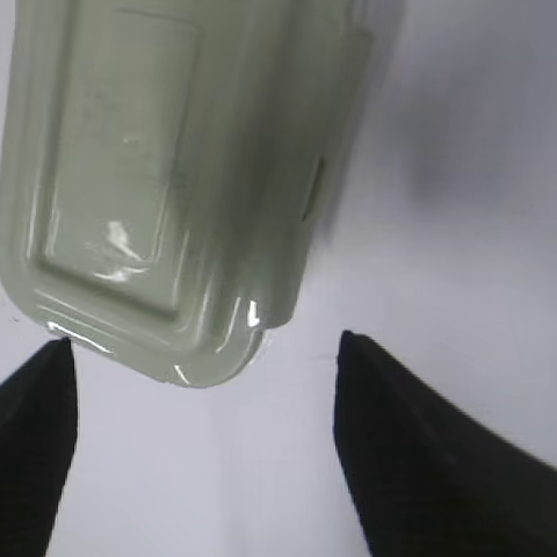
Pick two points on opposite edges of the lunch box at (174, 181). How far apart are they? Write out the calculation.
Real size: about 11.4 cm
Edges: (2, 164), (336, 198)
Size in the image = sqrt((336 - 2)^2 + (198 - 164)^2) = 336 px
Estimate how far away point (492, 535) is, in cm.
6.0
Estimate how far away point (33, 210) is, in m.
0.183
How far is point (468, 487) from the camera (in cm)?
6.8
